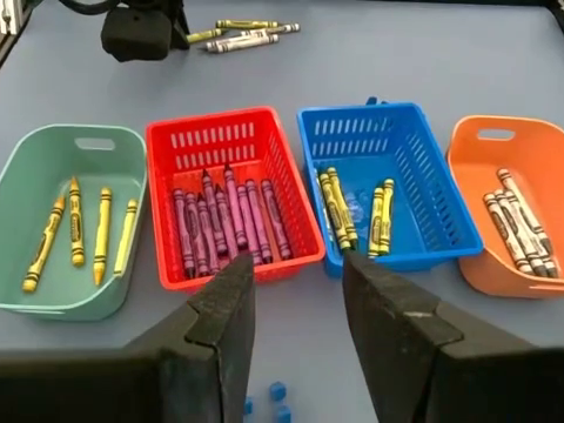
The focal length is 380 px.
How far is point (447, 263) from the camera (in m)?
0.323
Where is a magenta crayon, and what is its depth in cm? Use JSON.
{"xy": [187, 256], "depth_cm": 30.8}
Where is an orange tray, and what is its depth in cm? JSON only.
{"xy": [537, 152], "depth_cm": 34.7}
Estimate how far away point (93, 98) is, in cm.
41.8
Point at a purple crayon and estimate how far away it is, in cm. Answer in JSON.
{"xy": [279, 230], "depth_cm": 32.5}
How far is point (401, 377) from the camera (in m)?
0.071
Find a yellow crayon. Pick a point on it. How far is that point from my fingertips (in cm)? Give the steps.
Where the fingertips would meet: pixel (298, 277), depth: about 10.9 cm
Yellow crayon: pixel (54, 219), depth: about 32.2 cm
Ahead = object depth - fingertip depth = 32.2 - 10.9 = 21.3 cm
Right of the fingertips: about -18.5 cm
Down from the fingertips: about -1.3 cm
Straight-line distance = sqrt(ahead^2 + right^2 + down^2) = sqrt(21.3^2 + (-18.5)^2 + (-1.3)^2) = 28.2 cm
